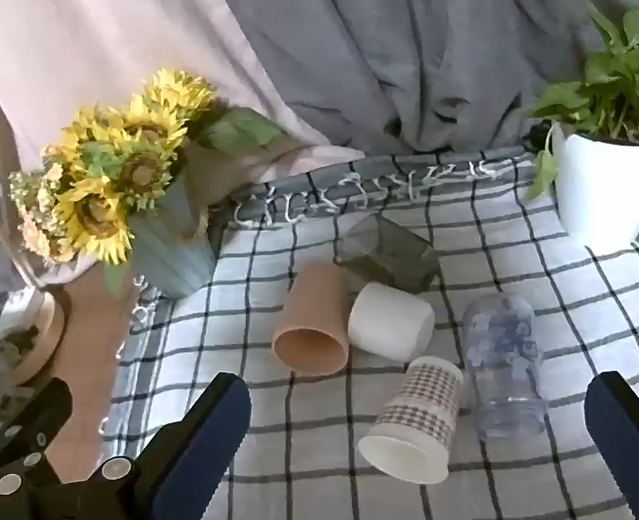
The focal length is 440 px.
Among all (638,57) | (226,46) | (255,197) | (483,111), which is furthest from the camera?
(255,197)

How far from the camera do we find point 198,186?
62.4 cm

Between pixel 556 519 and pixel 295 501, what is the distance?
0.731 ft

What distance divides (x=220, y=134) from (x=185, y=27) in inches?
5.85

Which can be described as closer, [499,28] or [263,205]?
[499,28]

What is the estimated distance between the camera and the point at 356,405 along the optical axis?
40.3 cm

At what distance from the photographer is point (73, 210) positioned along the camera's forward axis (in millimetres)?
408

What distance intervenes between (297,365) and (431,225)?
25.1 centimetres

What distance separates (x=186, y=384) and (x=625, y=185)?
20.76 inches

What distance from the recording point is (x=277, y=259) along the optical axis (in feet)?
1.945

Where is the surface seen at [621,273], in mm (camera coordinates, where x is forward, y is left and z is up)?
(403, -333, -17)

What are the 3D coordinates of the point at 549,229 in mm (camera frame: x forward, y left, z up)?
(486, -281, 38)

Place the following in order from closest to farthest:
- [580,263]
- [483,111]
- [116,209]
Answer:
[116,209]
[580,263]
[483,111]

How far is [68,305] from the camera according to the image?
688 millimetres

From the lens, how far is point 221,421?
0.329ft

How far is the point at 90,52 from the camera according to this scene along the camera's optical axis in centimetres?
49.4

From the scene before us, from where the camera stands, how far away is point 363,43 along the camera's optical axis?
47.9 cm

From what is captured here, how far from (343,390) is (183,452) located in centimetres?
35.2

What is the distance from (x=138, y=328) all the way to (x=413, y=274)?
15.20 inches

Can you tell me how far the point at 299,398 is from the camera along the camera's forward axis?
0.427 m

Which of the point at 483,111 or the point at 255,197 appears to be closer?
the point at 483,111

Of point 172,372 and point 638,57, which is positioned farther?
point 172,372

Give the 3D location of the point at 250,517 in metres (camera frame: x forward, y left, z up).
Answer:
(0.349, 0.075, -0.232)
